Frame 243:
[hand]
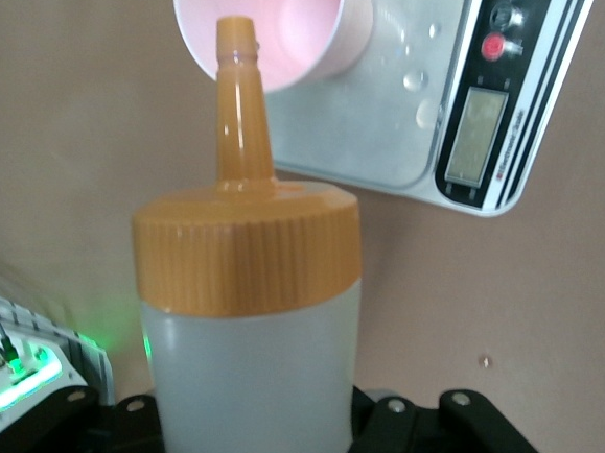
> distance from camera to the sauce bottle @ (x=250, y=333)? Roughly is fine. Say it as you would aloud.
eight centimetres
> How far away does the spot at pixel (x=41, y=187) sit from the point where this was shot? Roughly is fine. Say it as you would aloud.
forty-four centimetres
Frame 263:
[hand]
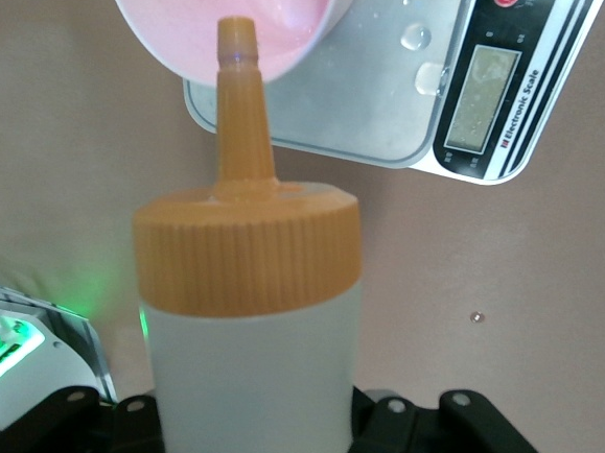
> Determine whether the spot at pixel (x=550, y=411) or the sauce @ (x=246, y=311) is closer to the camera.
the sauce @ (x=246, y=311)
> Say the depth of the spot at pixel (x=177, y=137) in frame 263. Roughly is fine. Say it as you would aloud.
thirty centimetres
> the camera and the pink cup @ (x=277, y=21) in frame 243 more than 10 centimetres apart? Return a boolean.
true
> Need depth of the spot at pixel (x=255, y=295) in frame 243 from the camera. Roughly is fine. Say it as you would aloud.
eight centimetres
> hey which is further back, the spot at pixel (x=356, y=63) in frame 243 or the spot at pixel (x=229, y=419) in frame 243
the spot at pixel (x=356, y=63) in frame 243
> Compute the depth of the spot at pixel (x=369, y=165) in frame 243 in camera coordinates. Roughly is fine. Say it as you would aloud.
twenty-five centimetres
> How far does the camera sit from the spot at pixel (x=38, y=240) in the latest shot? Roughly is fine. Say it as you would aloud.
forty-three centimetres
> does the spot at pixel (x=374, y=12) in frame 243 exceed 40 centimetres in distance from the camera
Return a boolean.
false
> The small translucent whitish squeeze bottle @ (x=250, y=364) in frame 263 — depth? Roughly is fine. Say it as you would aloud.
eight centimetres
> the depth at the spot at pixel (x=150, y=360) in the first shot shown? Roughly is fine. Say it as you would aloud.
nine centimetres
